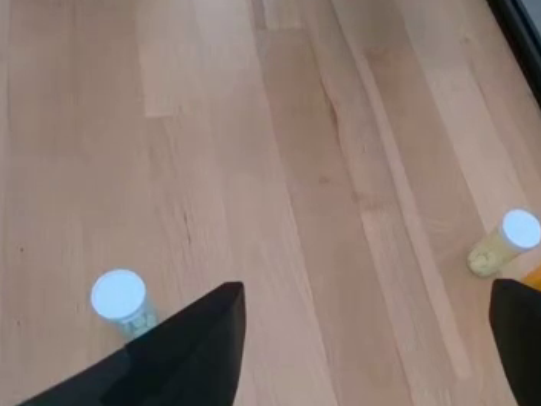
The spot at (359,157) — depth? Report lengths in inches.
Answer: It's 15.2 in away.
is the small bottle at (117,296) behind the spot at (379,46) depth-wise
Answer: no
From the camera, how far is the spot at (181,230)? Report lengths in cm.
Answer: Roughly 34.9 cm.
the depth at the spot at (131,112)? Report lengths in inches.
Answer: The camera is 15.4 in from the spot at (131,112).
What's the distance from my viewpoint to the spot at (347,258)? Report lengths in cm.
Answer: The depth is 34.6 cm.
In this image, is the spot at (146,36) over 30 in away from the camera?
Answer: no
